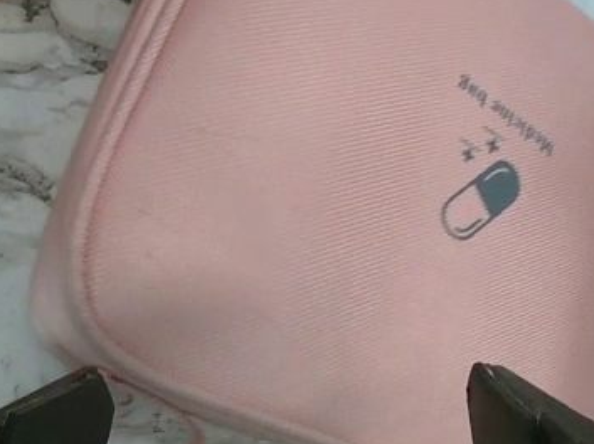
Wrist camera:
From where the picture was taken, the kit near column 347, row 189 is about 0.219 m away.
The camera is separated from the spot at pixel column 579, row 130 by 0.281 m.
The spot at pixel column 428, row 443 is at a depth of 0.223 m.
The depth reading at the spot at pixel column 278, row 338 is 0.200 m.
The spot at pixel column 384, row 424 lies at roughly 0.216 m from the camera.
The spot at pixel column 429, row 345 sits 0.229 m from the camera.
